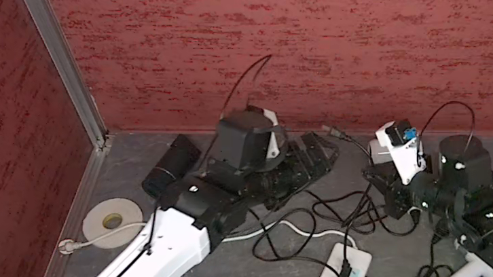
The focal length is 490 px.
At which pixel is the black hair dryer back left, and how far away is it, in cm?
(163, 179), 107.4 cm
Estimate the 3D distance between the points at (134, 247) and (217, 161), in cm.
14.4
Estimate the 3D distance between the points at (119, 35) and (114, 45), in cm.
3.1
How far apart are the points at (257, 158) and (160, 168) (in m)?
0.552
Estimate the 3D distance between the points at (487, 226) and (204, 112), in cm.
80.3
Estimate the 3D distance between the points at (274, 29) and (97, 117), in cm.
51.4
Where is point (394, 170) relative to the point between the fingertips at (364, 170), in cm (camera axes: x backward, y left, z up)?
9.3, -3.5, -0.1
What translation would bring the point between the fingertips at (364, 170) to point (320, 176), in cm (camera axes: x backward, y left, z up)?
14.6, 7.7, -1.1
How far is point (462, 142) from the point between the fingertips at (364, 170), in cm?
20.5
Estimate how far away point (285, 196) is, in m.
0.706
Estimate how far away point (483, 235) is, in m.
0.622
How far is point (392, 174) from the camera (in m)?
0.750
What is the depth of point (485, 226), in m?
0.618
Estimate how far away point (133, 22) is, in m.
1.022
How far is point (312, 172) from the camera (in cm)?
68.7
